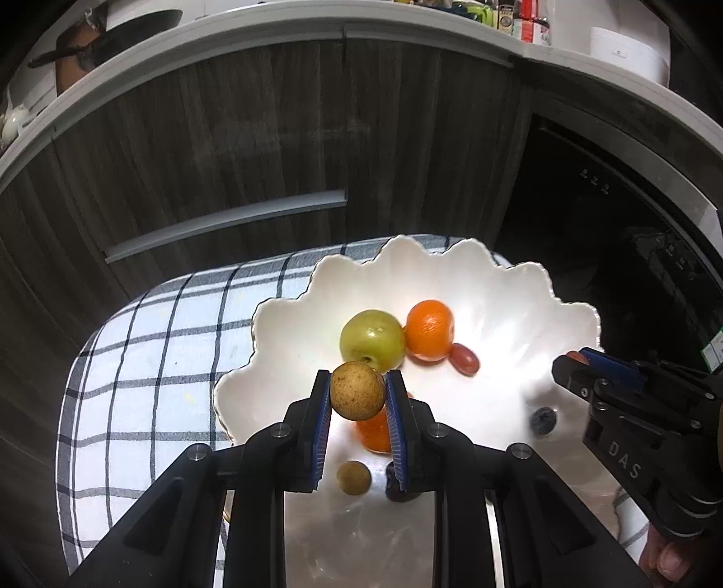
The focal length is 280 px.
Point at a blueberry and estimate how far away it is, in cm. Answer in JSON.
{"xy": [543, 419], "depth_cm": 16.3}
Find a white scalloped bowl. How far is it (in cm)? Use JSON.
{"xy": [367, 539], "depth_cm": 13.0}
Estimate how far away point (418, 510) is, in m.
0.143
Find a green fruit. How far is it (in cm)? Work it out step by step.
Pixel: (373, 338)
Opposite edges: (342, 329), (404, 349)
Span in pixels = √((404 − 342)² + (349 − 329)²) = 65 px
Actual span ≈ 4.5 cm
Distance = focal length × actual span ÷ span in pixels = 280 × 4.5 ÷ 65 = 19.4 cm
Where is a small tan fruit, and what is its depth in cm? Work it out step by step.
Pixel: (357, 384)
Opposite edges: (330, 391), (384, 391)
Span in pixels = 384 − 330 = 54 px
Actual span ≈ 2.1 cm
Distance = focal length × actual span ÷ span in pixels = 280 × 2.1 ÷ 54 = 10.9 cm
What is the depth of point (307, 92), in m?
0.352
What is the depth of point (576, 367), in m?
0.119
